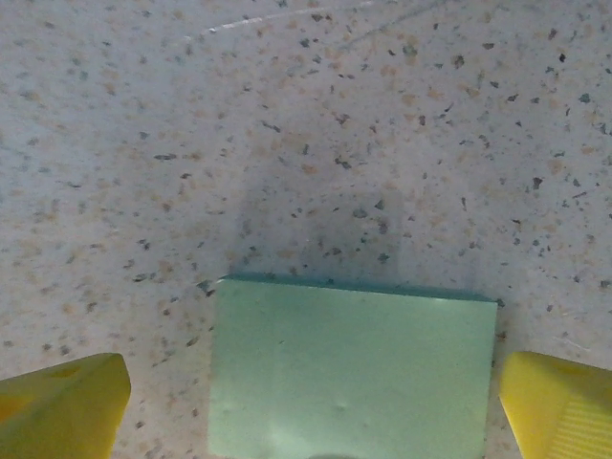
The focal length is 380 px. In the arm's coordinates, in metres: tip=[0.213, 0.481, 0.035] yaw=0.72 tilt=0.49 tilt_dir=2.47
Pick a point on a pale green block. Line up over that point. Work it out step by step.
Pale green block: pixel (323, 372)
Going straight down, the gripper lands at: (316, 360)
Gap right in the picture ≈ 0.002 m
Gap up in the picture ≈ -0.003 m
Picture right, in the arm's axes = (cos(yaw), sin(yaw)) = (cos(0.72), sin(0.72)) = (0.752, 0.659)
Picture up, in the arm's axes = (-sin(yaw), cos(yaw)) = (-0.659, 0.752)
Move = gap right × picture right + gap up × picture up = 0.002 × (0.752, 0.659) + (-0.003) × (-0.659, 0.752) = (0.003, -0.001) m
Target = tip + move = (0.213, 0.481) + (0.003, -0.001) = (0.216, 0.480) m
Distance to move = √(0.003² + (-0.001)²) = 0.003 m
Lined up before moving (within 0.02 m)? 0.003 < 0.02, so yes
